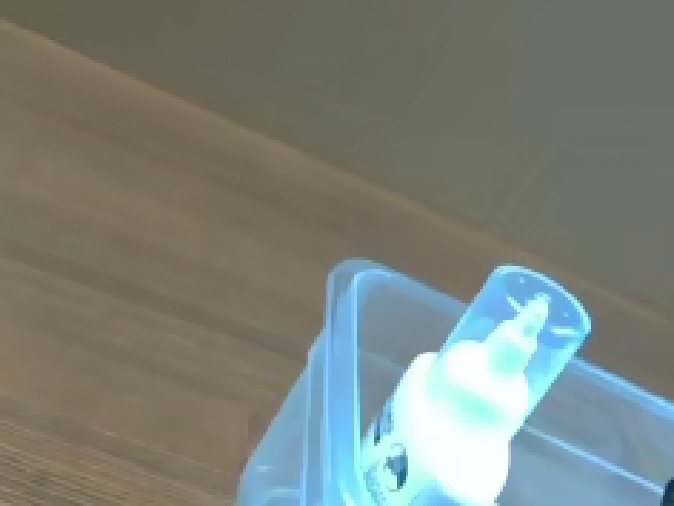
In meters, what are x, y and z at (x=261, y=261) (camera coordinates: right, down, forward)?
(-0.042, 0.004, 0.495)

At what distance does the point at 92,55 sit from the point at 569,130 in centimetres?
32.2

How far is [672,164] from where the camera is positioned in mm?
664

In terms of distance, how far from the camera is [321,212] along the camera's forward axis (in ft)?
1.902

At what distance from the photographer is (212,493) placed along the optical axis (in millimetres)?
345

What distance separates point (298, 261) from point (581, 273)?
0.908 ft

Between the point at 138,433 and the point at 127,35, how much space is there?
321mm

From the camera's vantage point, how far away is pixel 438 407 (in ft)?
0.855

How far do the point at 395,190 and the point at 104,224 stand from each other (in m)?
0.266

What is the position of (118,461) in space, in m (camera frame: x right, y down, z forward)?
(-0.080, 0.075, 0.332)

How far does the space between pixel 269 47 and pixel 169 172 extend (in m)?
0.125

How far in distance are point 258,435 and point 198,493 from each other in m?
0.048

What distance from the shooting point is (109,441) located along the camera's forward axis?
0.337 meters

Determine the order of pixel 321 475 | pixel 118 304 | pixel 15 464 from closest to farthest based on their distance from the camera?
pixel 321 475
pixel 15 464
pixel 118 304

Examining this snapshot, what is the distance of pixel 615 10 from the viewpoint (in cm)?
59.9

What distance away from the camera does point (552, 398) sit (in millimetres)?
356

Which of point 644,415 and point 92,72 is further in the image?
point 92,72

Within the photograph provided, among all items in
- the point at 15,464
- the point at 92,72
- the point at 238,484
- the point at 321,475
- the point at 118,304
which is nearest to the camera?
the point at 321,475

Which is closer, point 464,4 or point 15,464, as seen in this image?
point 15,464

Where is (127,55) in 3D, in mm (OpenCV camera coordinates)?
(-139, -129, 592)

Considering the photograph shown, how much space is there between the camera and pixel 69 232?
0.428 m

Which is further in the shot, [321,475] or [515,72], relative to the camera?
[515,72]

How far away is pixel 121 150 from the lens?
0.516 metres
